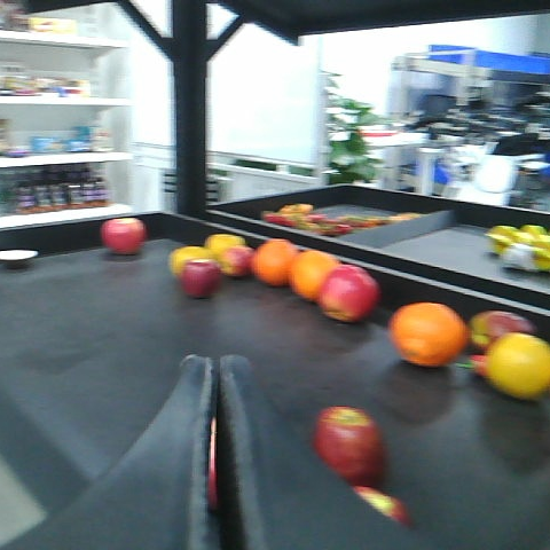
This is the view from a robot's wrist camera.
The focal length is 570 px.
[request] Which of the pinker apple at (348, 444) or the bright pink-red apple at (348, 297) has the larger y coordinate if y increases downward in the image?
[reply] the pinker apple
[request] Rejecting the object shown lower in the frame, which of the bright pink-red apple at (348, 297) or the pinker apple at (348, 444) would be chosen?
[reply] the bright pink-red apple
